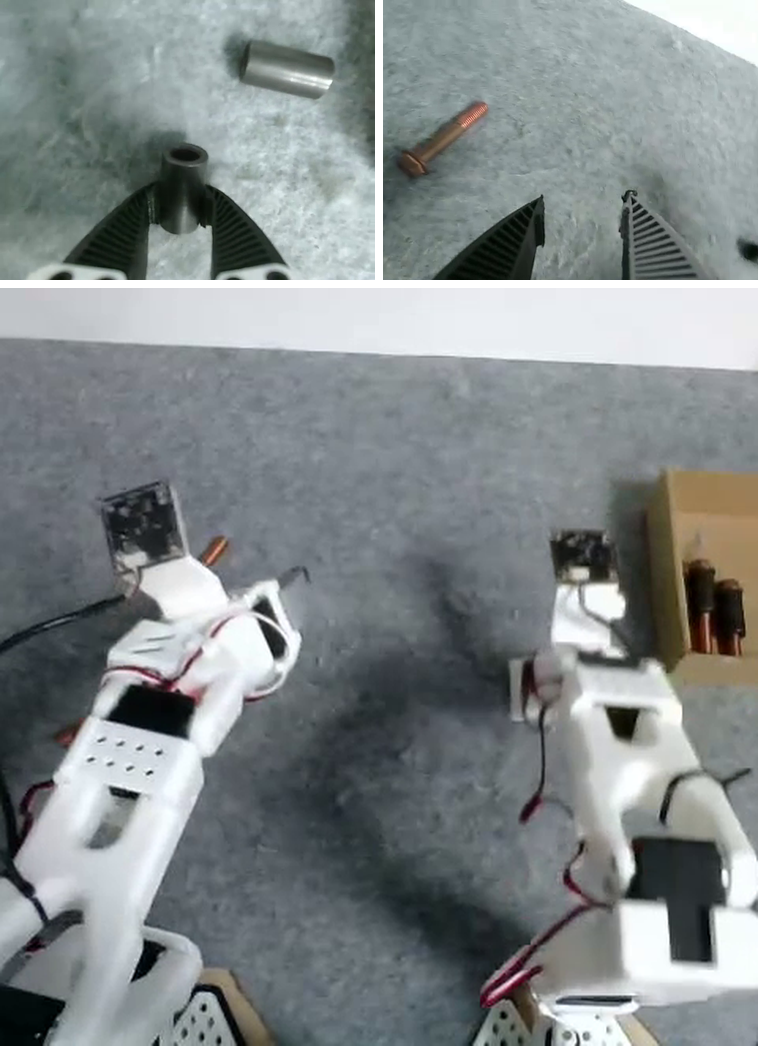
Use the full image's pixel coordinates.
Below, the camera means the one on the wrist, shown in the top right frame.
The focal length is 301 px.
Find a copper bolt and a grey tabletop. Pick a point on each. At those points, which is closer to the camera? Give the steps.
Copper bolt: at (442, 139), depth ≈ 20.2 cm
Grey tabletop: at (629, 93), depth ≈ 29.8 cm
Compare the depths: 20.2 < 29.8
Closer to the camera: copper bolt
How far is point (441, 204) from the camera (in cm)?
19.4
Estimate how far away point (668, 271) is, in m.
0.08
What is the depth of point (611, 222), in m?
0.24
